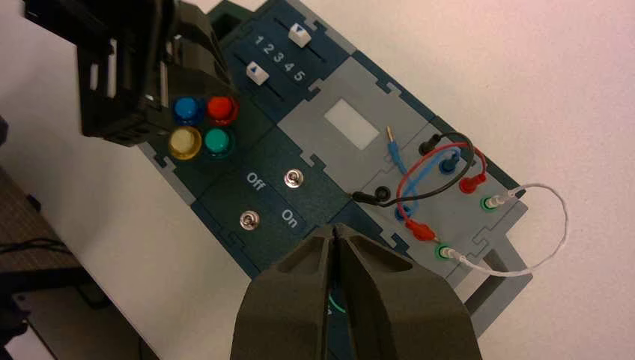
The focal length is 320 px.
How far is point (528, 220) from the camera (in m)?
0.344
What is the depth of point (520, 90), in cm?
37.6
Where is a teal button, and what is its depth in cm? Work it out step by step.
Location: (217, 138)
Edges: (204, 141), (229, 141)
Span in the image = 229 - 204 = 25 px
Real span ≈ 2.3 cm
Distance = focal length * real span / span in the image = 320 * 2.3 / 25 = 29.4 cm
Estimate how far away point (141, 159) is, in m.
0.395
